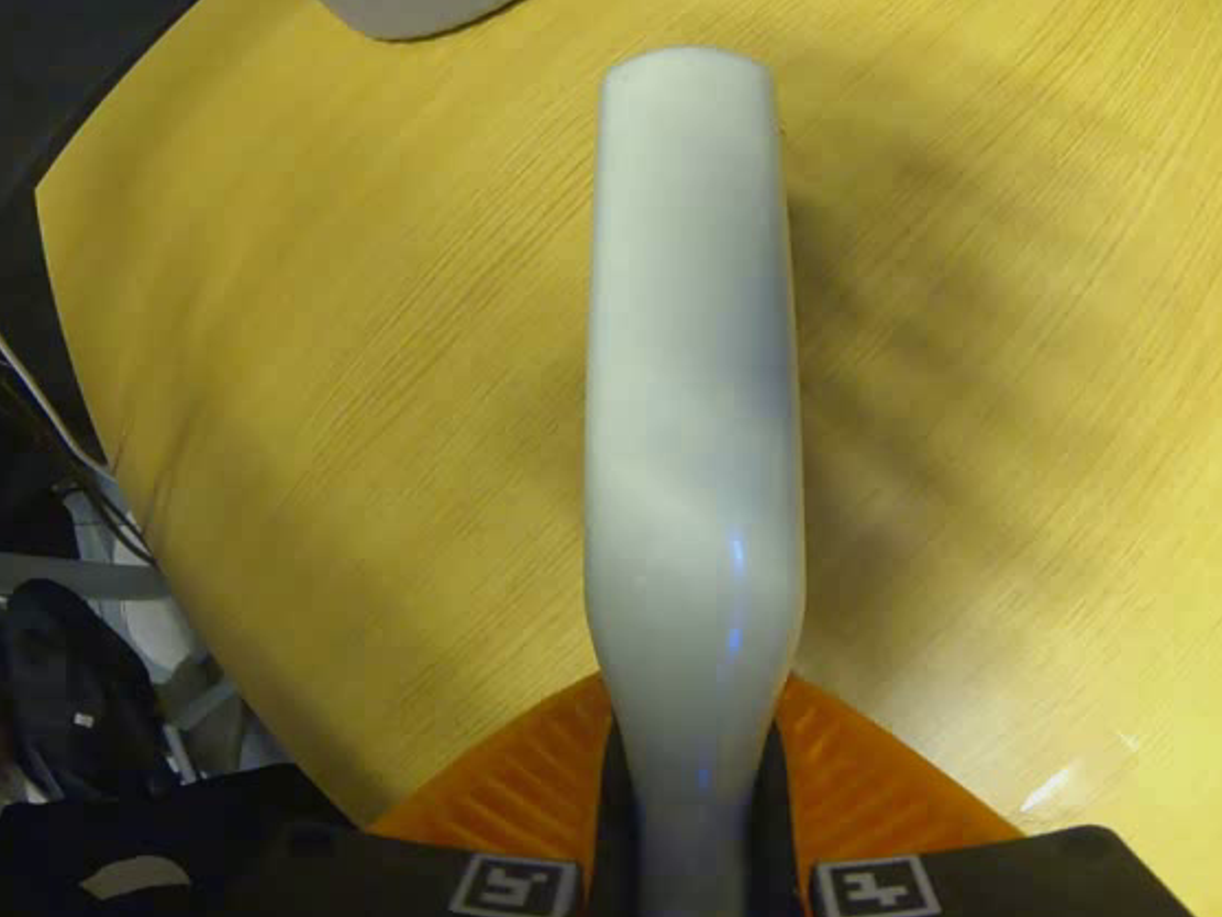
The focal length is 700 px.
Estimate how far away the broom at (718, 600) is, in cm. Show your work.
Physical span ≈ 3.3 cm
Edges: (588, 603), (801, 599)
Span in the image = √((801 - 588)² + (603 - 599)²) = 213 px
Depth = focal length · physical span / span in the image = 700 · 3.3 / 213 = 10.8 cm
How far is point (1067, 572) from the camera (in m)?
0.222
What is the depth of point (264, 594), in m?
0.292
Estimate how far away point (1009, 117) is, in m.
0.258
